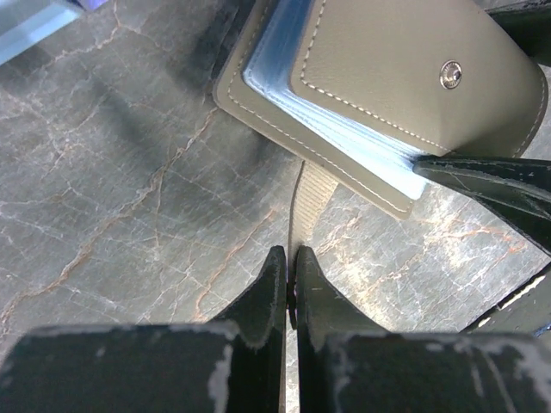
[request] Depth estimate for the surface at [455, 224], please. [centimeters] Digits only.
[reply] 22
[request] How far is the surface at [440, 73] located from the surface at [82, 40]? [centimeters] Digits only.
[reply] 11
[request] Work out how far the surface at [377, 44] is from the surface at [14, 127]. [centimeters] Digits only.
[reply] 12
[request] Can you tell how far the surface at [14, 127] is from the camera? [centimeters] Digits only.
[reply] 12
